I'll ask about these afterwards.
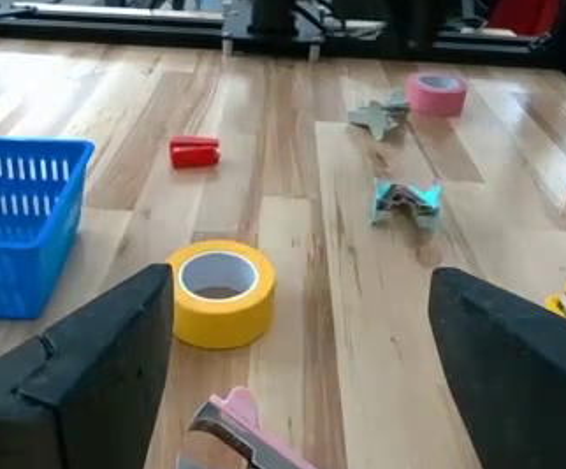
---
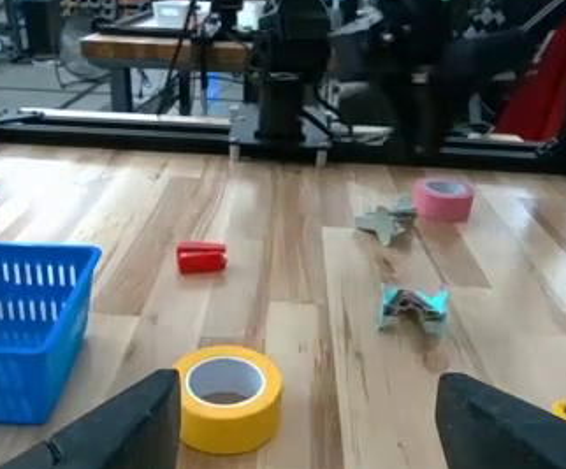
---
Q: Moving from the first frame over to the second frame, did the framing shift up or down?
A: up
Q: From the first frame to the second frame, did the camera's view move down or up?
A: up
